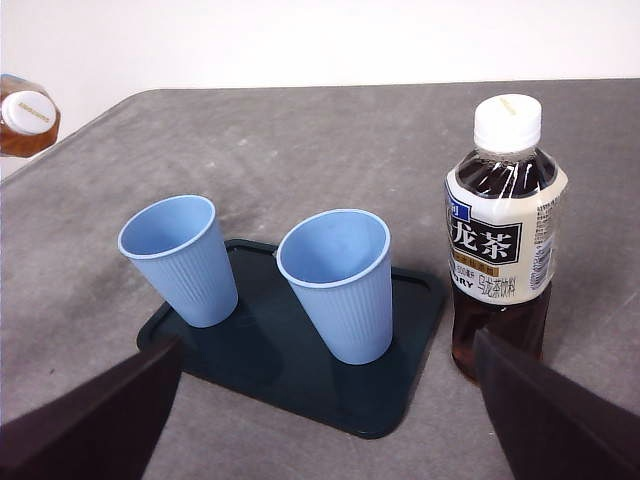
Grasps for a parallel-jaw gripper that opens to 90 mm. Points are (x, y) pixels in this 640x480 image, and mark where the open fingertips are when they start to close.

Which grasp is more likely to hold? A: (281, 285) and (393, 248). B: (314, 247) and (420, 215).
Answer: A

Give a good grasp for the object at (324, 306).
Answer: [[282, 287], [398, 255]]

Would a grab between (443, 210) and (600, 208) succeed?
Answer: No

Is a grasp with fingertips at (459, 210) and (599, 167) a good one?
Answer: No

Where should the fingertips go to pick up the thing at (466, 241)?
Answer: [[426, 167], [597, 154]]

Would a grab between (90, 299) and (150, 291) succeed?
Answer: No

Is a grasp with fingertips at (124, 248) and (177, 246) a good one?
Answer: Yes

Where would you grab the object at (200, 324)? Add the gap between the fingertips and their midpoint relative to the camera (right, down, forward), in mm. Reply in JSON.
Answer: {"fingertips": [[127, 264], [219, 217]], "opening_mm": 90, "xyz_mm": [-140, 2, 414]}

